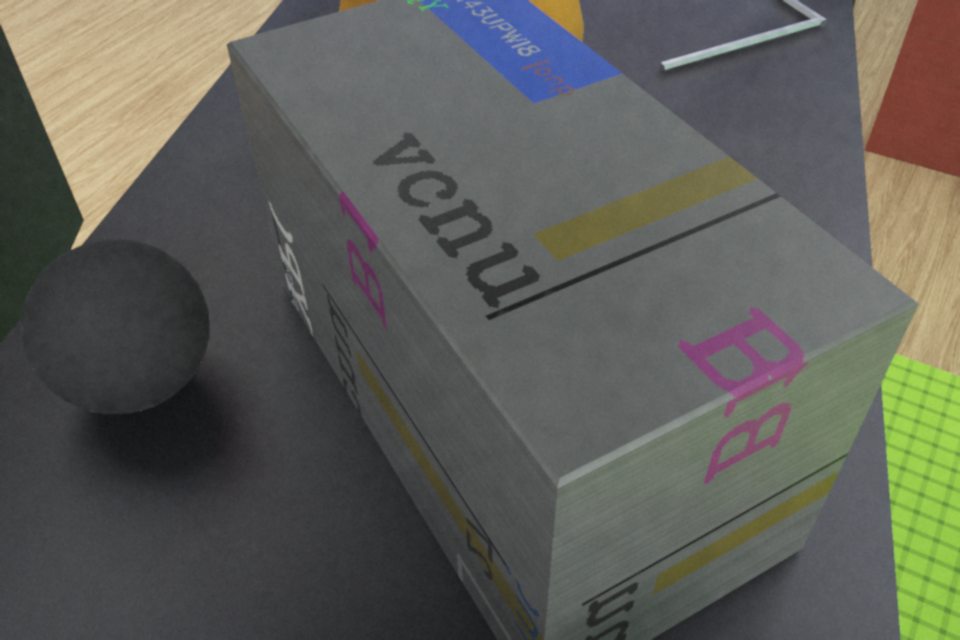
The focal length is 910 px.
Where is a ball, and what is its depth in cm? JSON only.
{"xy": [115, 326], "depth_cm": 18.9}
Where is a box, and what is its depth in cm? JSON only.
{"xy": [559, 310], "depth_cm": 13.5}
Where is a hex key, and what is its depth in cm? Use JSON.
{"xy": [752, 40], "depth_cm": 32.5}
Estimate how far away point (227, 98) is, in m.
0.31
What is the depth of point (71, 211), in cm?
53.9
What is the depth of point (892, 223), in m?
1.74
